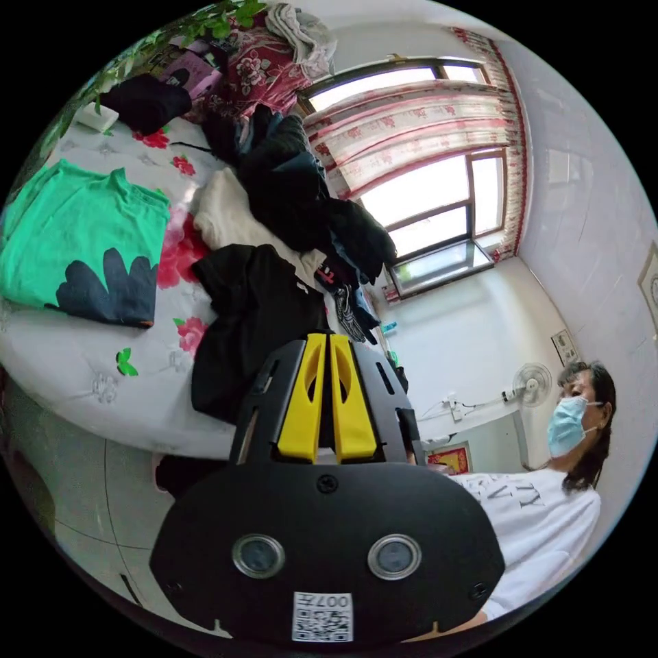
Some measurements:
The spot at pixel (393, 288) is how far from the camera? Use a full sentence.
Looking through the camera, the spot at pixel (393, 288) is about 266.1 centimetres away.
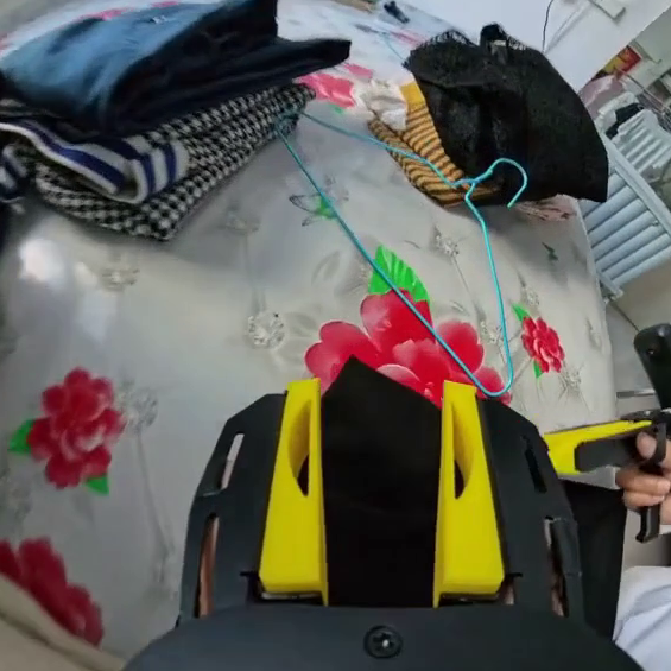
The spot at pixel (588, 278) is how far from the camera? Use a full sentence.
Looking through the camera, the spot at pixel (588, 278) is about 48.7 centimetres away.
